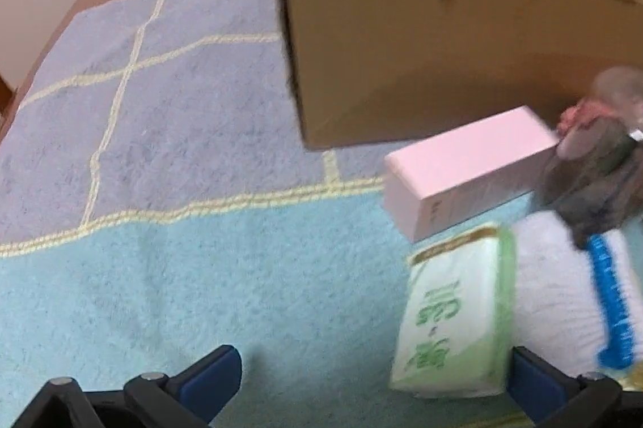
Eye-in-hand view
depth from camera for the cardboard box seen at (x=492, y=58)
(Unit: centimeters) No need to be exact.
About 18 centimeters
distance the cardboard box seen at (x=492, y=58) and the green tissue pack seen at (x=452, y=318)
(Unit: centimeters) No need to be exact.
About 12 centimeters
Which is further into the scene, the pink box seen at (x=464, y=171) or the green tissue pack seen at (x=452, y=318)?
The pink box
